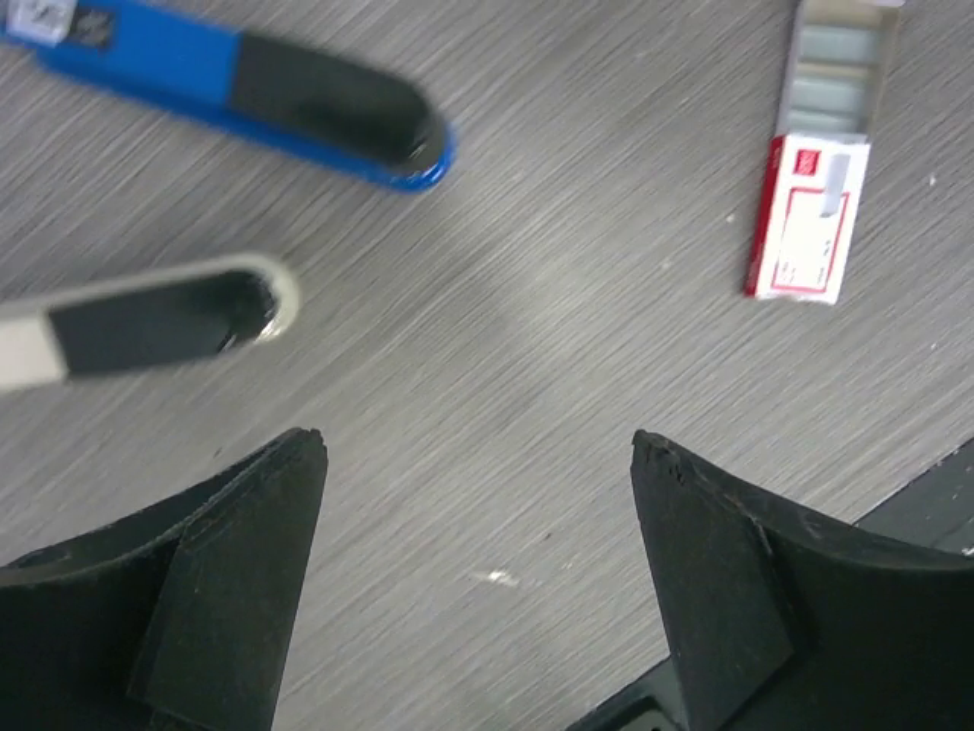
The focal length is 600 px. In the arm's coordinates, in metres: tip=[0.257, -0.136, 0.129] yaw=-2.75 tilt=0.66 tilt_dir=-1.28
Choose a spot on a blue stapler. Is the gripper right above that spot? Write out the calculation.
Blue stapler: pixel (315, 105)
Where the gripper would land: (455, 353)
Gap right in the picture ≈ -0.044 m
Gap up in the picture ≈ 0.088 m
Picture right, in the arm's axes = (cos(yaw), sin(yaw)) = (cos(-2.75), sin(-2.75)) = (-0.924, -0.382)
Picture up, in the arm's axes = (-sin(yaw), cos(yaw)) = (0.382, -0.924)
Move = gap right × picture right + gap up × picture up = -0.044 × (-0.924, -0.382) + 0.088 × (0.382, -0.924) = (0.074, -0.065) m
Goal = tip + move = (0.257, -0.136) + (0.074, -0.065) = (0.331, -0.201) m
Length of the move = √(0.074² + (-0.065)²) = 0.098 m
Lined up (within 0.02 m)? 0.098 ≥ 0.02, so no
